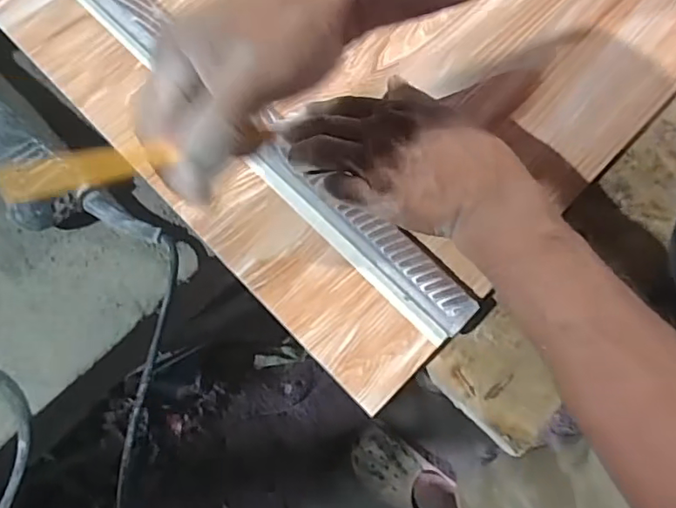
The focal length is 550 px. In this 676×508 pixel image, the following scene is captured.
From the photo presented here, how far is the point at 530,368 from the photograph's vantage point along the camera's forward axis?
1.201ft

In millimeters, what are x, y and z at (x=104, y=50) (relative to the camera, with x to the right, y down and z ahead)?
(-187, -164, 421)

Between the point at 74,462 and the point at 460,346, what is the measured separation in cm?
106.2

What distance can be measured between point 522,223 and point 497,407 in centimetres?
12.1

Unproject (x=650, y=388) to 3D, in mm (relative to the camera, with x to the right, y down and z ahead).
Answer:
(144, 61, 266)

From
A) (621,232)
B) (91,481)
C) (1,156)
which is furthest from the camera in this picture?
(91,481)

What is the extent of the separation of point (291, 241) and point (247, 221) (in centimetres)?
3.4

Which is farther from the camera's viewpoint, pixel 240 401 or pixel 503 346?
pixel 240 401

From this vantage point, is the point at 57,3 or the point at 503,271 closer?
the point at 503,271

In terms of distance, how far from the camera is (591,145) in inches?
16.20

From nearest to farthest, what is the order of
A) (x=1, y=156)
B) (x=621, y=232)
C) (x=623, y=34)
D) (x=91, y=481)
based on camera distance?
(x=1, y=156), (x=621, y=232), (x=623, y=34), (x=91, y=481)

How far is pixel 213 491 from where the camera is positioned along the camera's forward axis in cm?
116.7

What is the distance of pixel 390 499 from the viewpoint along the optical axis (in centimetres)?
113.6

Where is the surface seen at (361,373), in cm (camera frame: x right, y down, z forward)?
(1.5, 7.4, 35.1)

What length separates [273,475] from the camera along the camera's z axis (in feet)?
3.847

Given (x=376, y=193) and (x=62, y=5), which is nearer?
(x=376, y=193)

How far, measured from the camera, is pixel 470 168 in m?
0.335

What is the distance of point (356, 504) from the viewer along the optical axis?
3.828 ft

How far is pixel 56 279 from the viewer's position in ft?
1.284

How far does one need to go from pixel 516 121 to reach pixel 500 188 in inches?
4.41

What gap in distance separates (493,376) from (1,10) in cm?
47.7

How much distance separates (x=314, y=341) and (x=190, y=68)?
0.190 metres

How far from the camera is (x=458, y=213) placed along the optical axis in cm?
33.6
